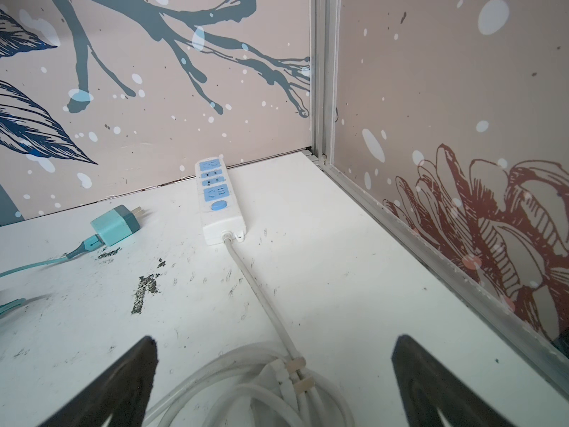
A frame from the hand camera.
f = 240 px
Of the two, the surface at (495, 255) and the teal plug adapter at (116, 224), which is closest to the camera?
surface at (495, 255)
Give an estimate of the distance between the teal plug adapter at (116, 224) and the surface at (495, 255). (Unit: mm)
442
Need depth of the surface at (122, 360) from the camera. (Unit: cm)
7.6
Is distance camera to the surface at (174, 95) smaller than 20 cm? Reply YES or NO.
NO
